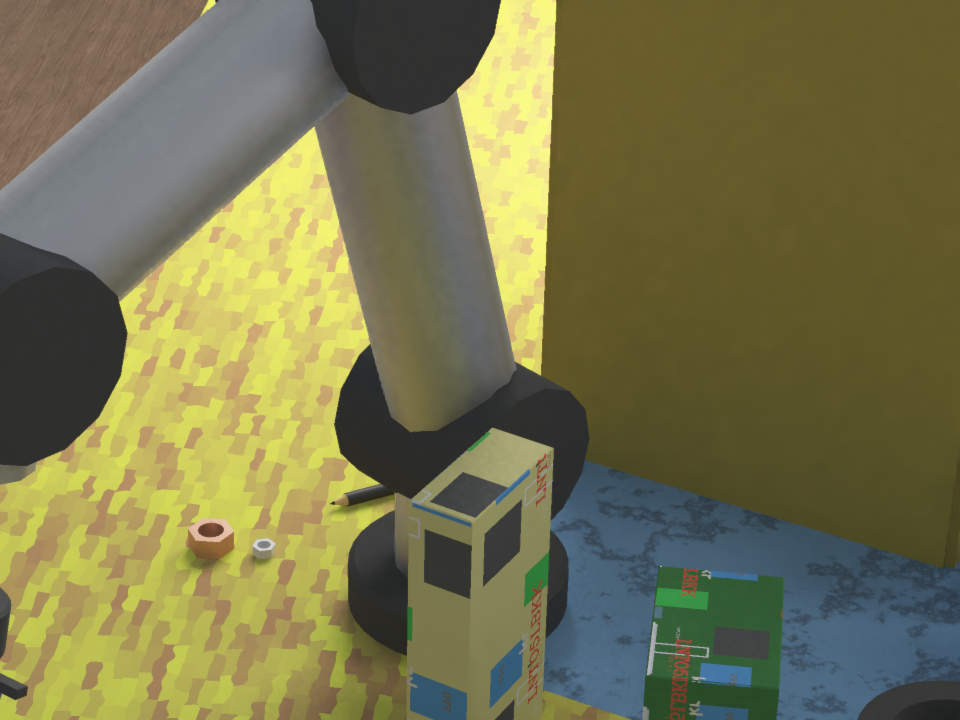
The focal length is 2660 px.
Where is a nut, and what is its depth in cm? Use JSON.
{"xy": [211, 538], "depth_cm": 169.3}
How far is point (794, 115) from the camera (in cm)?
161.1
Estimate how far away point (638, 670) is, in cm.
160.6
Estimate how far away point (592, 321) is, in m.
1.75
